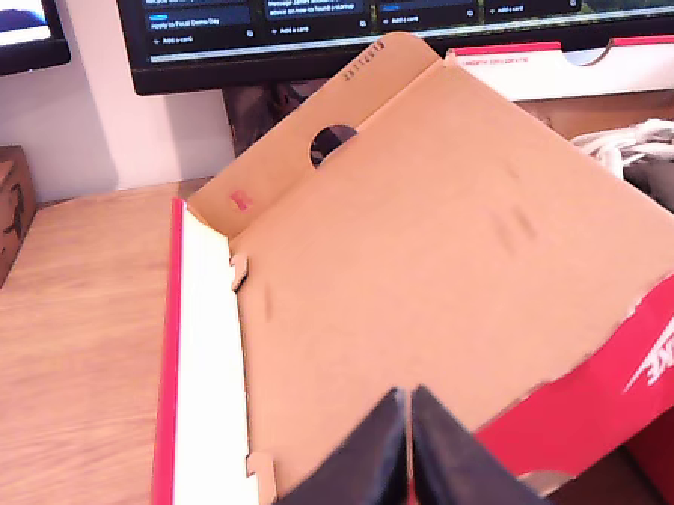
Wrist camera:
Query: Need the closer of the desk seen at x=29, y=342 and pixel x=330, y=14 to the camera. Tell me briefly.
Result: The desk seen at x=29, y=342 is nearer.
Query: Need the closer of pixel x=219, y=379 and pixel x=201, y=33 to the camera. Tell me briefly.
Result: Pixel x=219, y=379 is nearer.
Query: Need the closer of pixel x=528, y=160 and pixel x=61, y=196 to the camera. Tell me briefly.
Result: Pixel x=528, y=160 is nearer.
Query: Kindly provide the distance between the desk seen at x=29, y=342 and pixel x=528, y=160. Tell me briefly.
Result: Estimated: 30.0 cm.
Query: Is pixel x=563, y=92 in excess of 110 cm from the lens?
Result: nope
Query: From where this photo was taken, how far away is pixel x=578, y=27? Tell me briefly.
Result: 50.2 cm or so.
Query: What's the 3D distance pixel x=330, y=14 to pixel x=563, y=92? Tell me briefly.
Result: They're about 17.7 cm apart.
